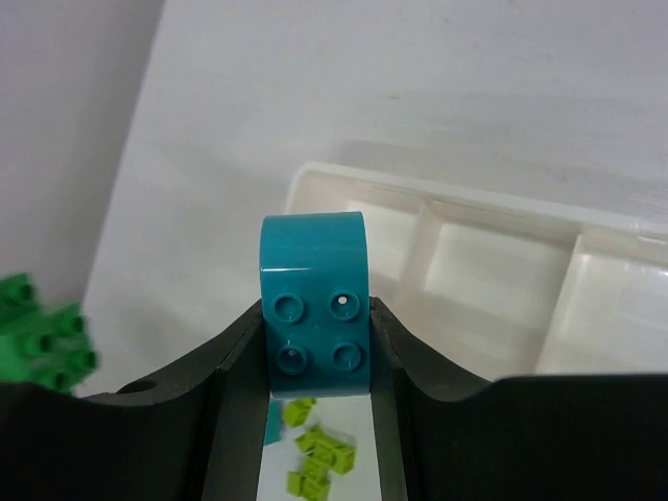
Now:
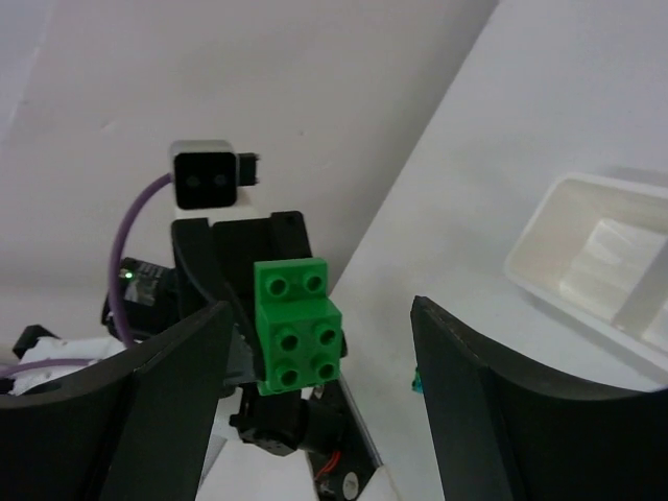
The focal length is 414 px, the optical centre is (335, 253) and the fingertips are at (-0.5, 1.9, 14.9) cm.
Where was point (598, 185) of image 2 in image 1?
[342, 174]
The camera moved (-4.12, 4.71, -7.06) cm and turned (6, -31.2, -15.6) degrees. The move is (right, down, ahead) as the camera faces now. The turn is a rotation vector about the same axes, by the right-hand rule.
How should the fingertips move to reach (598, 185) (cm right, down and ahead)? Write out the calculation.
In image 1: (342, 174)
Lens distortion: small
Without the rotation = (342, 174) rotated by (-6, 31.2, 15.6) degrees = (611, 249)
Shift in y = 249 − 185 = 64 px
Pixels from centre = 249 − 253 = -4 px
Depth = (focal length × move down − pixels from centre × move ahead) ÷ shift = (414 × 4.71 − (-4) × (-7.06)) ÷ 64 = (1949.94 − 28.24) ÷ 64 = 1921.7 ÷ 64 = 30.0 cm
Right of the camera ≈ 19.3 cm
Down from the camera ≈ -5.0 cm
From the fingertips = (right, down, depth) − fingertips = (19.3, -5.0, 30.0) − (-0.5, 1.9, 14.9) = (19.8, -6.9, 15.1) cm
Between the fingers? no
